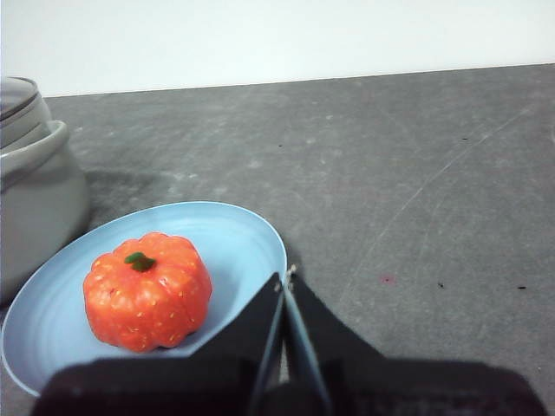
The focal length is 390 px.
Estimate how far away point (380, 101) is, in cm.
59.3
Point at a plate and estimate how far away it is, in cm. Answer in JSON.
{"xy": [234, 234], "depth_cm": 34.7}
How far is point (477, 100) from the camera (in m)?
0.552
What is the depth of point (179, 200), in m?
0.427
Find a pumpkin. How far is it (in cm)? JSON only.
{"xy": [147, 290], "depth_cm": 23.5}
